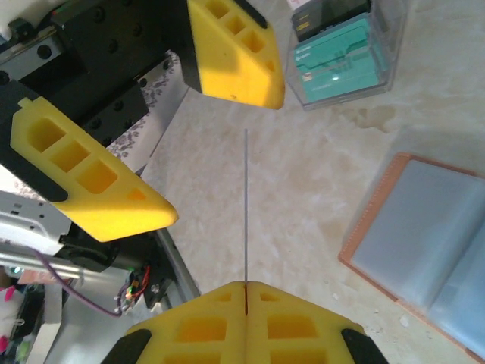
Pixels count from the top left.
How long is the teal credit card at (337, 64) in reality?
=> The longest measurement of the teal credit card at (337, 64) is around 8.9cm.
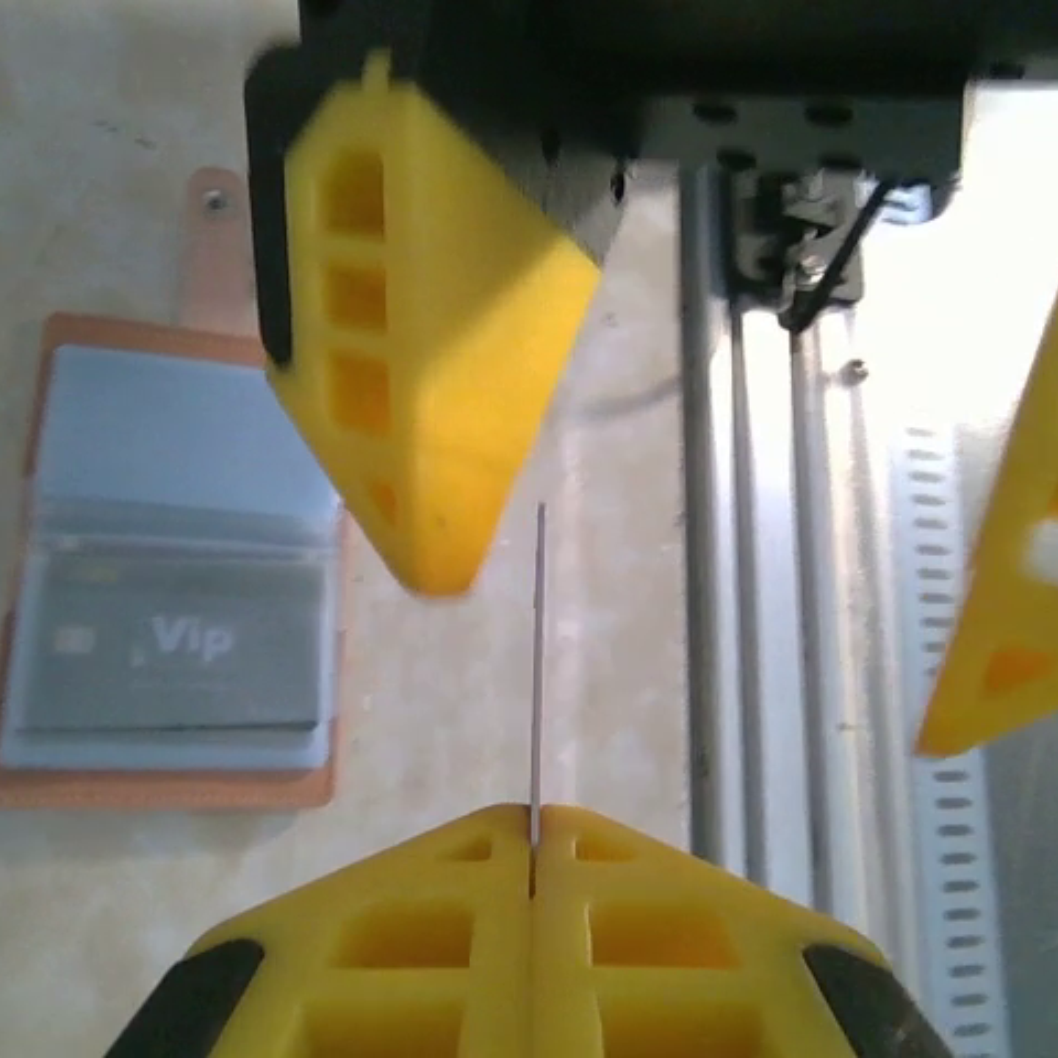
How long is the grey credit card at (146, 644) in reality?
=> The longest measurement of the grey credit card at (146, 644) is around 9.4cm.
